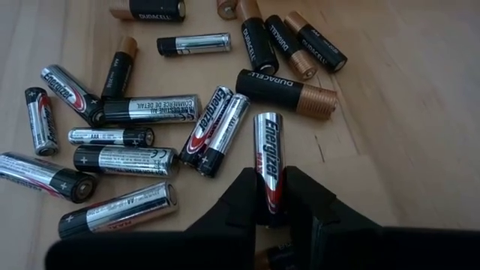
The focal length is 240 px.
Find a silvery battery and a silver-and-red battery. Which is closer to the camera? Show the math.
Silvery battery: pixel (112, 214), depth ≈ 10.4 cm
Silver-and-red battery: pixel (42, 124), depth ≈ 13.1 cm
Compare the depths: 10.4 < 13.1
Closer to the camera: silvery battery
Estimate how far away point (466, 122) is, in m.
0.112
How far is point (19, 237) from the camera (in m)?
0.116
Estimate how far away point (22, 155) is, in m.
0.123
